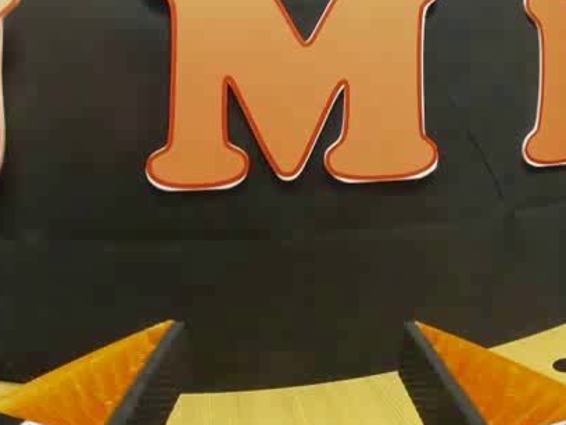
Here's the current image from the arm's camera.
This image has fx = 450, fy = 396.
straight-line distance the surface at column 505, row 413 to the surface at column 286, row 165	485 millimeters
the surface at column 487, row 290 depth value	656 millimeters
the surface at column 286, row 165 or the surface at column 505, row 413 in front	The surface at column 505, row 413
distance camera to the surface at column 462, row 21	534 millimeters
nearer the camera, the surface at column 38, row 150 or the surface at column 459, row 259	The surface at column 38, row 150
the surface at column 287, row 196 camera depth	581 millimeters
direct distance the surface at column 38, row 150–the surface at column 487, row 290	695 millimeters
